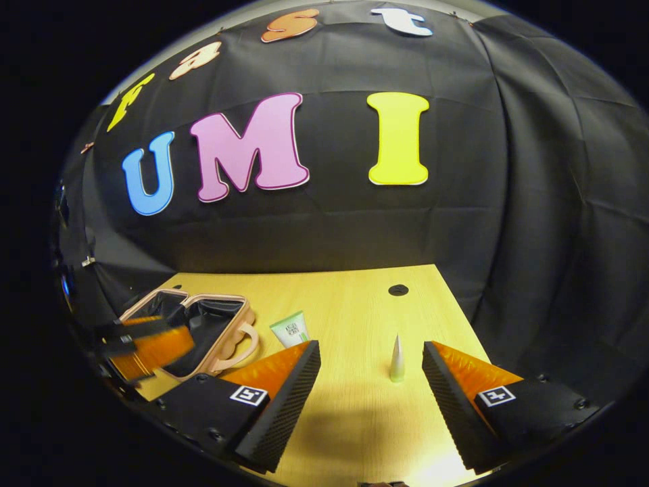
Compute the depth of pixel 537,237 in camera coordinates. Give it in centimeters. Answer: 39.7 cm
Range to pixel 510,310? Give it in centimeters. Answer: 50.0 cm
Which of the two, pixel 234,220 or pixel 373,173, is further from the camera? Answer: Pixel 234,220
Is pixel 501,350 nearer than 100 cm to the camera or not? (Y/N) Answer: Y
